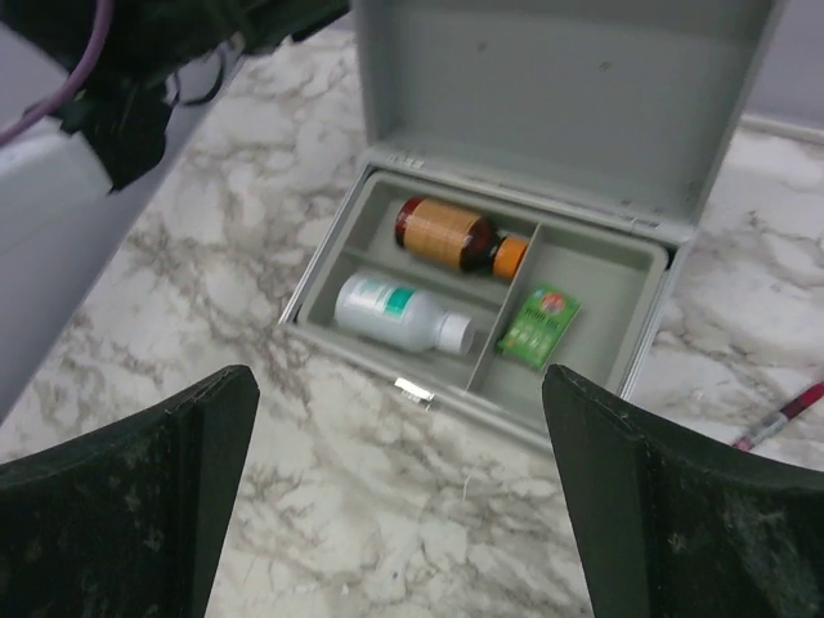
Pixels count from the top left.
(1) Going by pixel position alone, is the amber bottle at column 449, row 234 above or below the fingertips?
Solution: above
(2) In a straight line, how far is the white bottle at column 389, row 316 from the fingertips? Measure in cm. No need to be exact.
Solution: roughly 22 centimeters
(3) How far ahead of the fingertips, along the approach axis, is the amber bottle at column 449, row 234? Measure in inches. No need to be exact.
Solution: roughly 8 inches
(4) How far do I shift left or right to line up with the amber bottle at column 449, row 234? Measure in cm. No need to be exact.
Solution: 3 centimeters right
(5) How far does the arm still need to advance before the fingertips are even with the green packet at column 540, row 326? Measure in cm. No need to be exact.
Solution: roughly 14 centimeters
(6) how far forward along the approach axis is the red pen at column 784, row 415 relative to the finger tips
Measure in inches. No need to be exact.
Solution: roughly 4 inches
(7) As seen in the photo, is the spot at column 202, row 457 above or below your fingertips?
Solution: below
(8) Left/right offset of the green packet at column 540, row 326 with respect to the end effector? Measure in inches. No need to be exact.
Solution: 4 inches right
